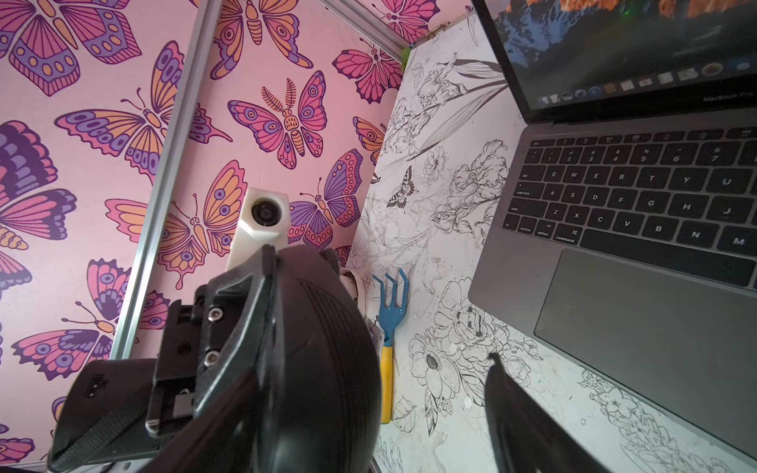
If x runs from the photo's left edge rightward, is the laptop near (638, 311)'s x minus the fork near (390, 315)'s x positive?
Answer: yes
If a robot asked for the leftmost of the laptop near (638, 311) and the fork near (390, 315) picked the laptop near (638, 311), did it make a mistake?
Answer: yes
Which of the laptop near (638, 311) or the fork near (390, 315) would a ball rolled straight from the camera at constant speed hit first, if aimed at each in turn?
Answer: the laptop
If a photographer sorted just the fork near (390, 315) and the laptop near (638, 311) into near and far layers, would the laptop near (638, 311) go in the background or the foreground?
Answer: the foreground
